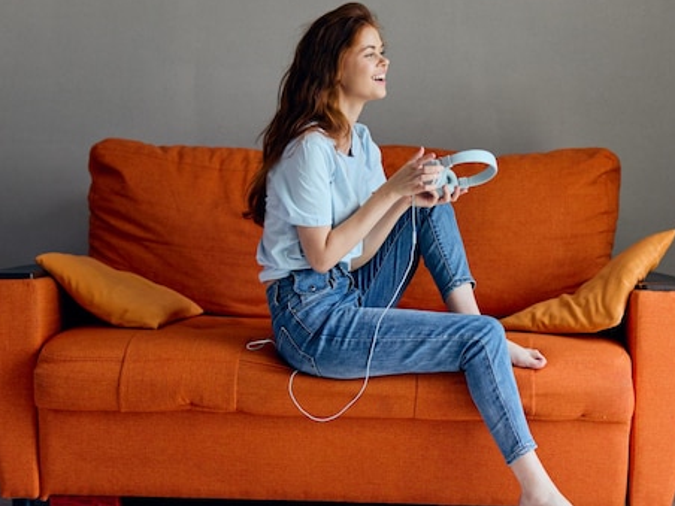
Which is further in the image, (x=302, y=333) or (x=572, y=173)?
(x=572, y=173)

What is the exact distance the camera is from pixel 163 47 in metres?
3.78

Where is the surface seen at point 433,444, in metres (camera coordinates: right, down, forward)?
(0.22, 0.44, 2.76)

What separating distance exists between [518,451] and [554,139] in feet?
4.68

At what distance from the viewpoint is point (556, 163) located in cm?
337

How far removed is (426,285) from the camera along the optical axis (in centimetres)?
334

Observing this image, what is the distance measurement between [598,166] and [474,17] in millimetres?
687

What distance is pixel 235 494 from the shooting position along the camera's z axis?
2811mm

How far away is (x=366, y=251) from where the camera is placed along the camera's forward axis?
2851mm

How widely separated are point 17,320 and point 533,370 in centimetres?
122

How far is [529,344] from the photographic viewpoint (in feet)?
9.28

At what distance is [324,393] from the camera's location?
270 cm

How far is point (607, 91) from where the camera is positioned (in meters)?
3.71

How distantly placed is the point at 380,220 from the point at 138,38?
4.57 ft

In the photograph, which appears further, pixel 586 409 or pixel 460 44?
pixel 460 44

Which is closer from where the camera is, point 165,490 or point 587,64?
point 165,490

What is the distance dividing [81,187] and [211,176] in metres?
0.60

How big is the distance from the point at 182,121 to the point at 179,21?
316mm

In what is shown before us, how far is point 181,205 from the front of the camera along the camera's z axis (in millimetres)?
3376

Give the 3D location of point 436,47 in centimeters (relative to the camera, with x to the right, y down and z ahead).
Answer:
(31, -65, 374)

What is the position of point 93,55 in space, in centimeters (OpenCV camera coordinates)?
(-78, -63, 379)
